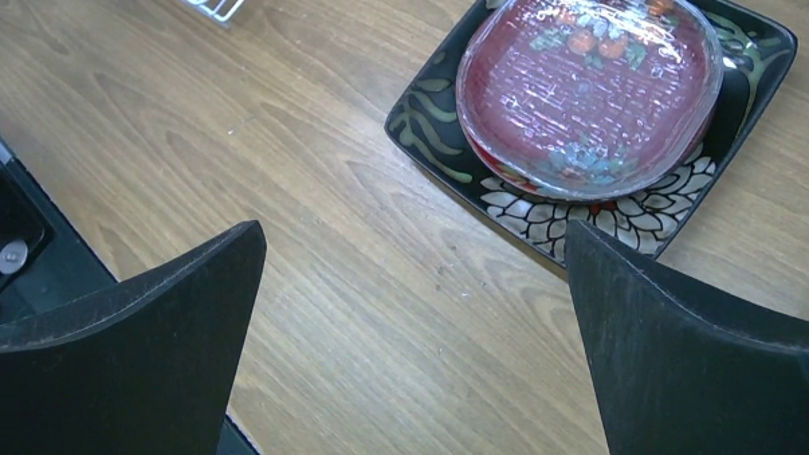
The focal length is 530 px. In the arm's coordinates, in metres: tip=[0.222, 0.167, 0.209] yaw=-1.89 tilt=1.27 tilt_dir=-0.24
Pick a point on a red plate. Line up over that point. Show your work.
Red plate: at (584, 67)
Going straight down, the gripper lands at: (507, 309)
Error right in the image: about 0.062 m
Error up in the image: about 0.144 m
Image right, in the arm's axes = (cos(yaw), sin(yaw)) = (cos(-1.89), sin(-1.89)) = (-0.314, -0.949)
Image up, in the arm's axes = (-sin(yaw), cos(yaw)) = (0.949, -0.314)
Move = error right * image right + error up * image up = 0.062 * (-0.314, -0.949) + 0.144 * (0.949, -0.314) = (0.117, -0.104) m
Target = tip + move = (0.222, 0.167) + (0.117, -0.104) = (0.339, 0.063) m
Length of the move = sqrt(0.117^2 + (-0.104)^2) = 0.157 m
Lined up before moving (within 0.02 m)? 0.157 >= 0.02, so no
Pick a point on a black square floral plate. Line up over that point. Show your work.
Black square floral plate: at (443, 120)
Going straight down, the gripper lands at: (507, 309)
Error right in the image: about -0.033 m
Error up in the image: about 0.125 m
Image right, in the arm's axes = (cos(yaw), sin(yaw)) = (cos(-1.89), sin(-1.89)) = (-0.314, -0.949)
Image up, in the arm's axes = (-sin(yaw), cos(yaw)) = (0.949, -0.314)
Move = error right * image right + error up * image up = -0.033 * (-0.314, -0.949) + 0.125 * (0.949, -0.314) = (0.129, -0.008) m
Target = tip + move = (0.222, 0.167) + (0.129, -0.008) = (0.351, 0.159) m
Length of the move = sqrt(0.129^2 + (-0.008)^2) = 0.129 m
Lined up before moving (within 0.02 m)? 0.129 >= 0.02, so no
